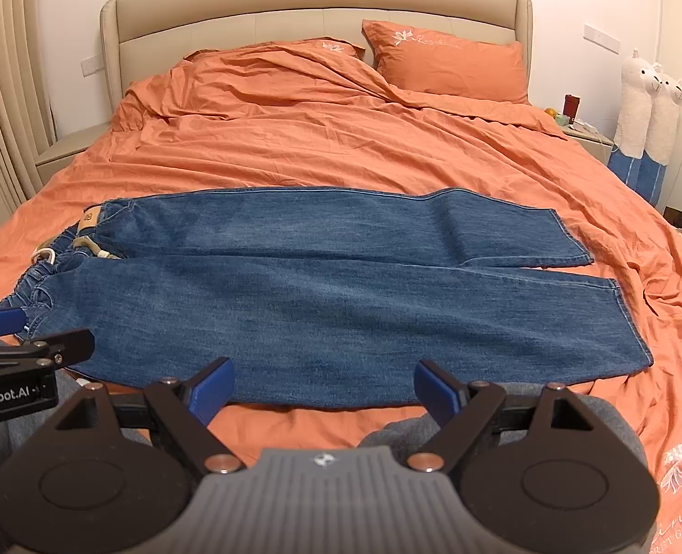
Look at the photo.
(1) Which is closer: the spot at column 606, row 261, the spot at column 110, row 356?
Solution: The spot at column 110, row 356 is closest.
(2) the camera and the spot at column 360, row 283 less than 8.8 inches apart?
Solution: Nope.
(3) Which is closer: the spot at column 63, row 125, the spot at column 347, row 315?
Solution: The nearer one is the spot at column 347, row 315.
